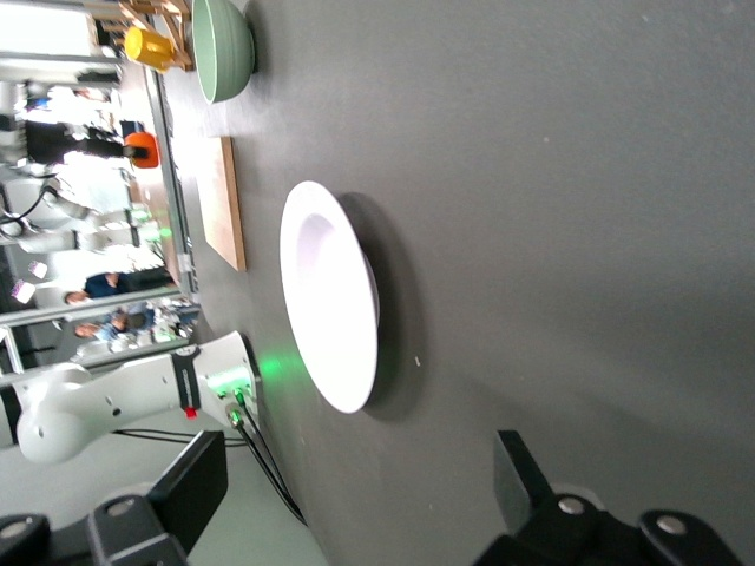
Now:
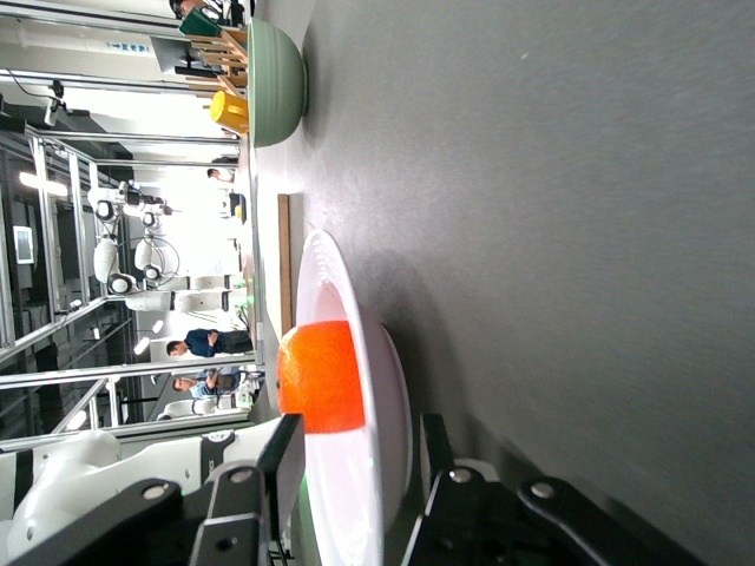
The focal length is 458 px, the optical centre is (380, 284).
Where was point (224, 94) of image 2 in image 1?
[139, 31]
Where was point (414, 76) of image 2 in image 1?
[369, 89]
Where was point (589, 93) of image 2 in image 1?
[461, 135]
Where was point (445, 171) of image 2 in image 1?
[393, 152]
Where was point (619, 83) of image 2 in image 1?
[471, 135]
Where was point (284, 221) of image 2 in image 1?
[230, 161]
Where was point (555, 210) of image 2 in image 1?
[449, 180]
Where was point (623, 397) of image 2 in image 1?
[475, 254]
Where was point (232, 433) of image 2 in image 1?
[197, 347]
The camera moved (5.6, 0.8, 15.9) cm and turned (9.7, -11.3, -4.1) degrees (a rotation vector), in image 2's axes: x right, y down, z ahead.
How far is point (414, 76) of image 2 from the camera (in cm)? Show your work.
In image 1: (369, 89)
Lens distortion: small
Corrected for the turn = (369, 89) rotated by (-9.7, 11.3, 4.1) degrees = (469, 176)
Parallax in y = 176 - 76 = 100 px
Pixels from centre = 176 - 284 = -108 px
Depth = (focal length * move down - pixels from centre * move ahead) / parallax = (458 * 0.8 - (-108) * 15.9) / 100 = (366.4 - (-1717.2)) / 100 = 2083.6 / 100 = 20.8 cm
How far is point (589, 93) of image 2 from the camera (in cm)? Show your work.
In image 1: (461, 135)
Lens distortion: small
Corrected for the turn = (461, 135) rotated by (-9.7, 11.3, 4.1) degrees = (562, 221)
Parallax in y = 221 - 93 = 128 px
Pixels from centre = 221 - 284 = -63 px
Depth = (focal length * move down - pixels from centre * move ahead) / parallax = (458 * 0.8 - (-63) * 15.9) / 128 = (366.4 - (-1001.7)) / 128 = 1368.1 / 128 = 10.7 cm
